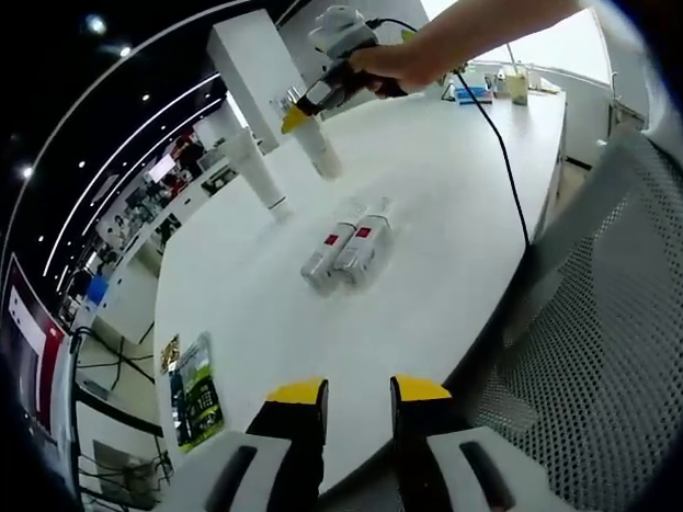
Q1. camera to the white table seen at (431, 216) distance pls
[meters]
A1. 0.276 m

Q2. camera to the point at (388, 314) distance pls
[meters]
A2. 0.207 m

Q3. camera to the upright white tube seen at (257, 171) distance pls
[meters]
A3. 0.368 m

